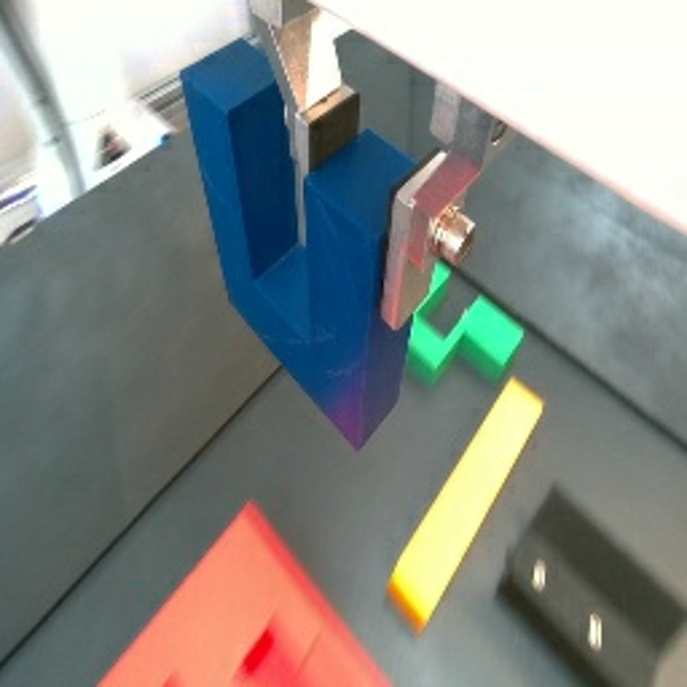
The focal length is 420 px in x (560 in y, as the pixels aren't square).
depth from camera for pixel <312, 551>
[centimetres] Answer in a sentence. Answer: The distance from the camera to pixel <312, 551> is 38.6 cm.
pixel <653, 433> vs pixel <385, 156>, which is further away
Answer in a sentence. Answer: Given pixel <653, 433> and pixel <385, 156>, the farther one from the lens is pixel <653, 433>.
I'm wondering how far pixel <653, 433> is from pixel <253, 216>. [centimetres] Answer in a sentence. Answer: From pixel <253, 216> to pixel <653, 433> it is 47.0 cm.
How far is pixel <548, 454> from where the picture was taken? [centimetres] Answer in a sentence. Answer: From the viewpoint of this photo, pixel <548, 454> is 43.4 cm away.
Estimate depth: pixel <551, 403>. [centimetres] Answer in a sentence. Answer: The distance from the camera to pixel <551, 403> comes out to 46.3 cm.
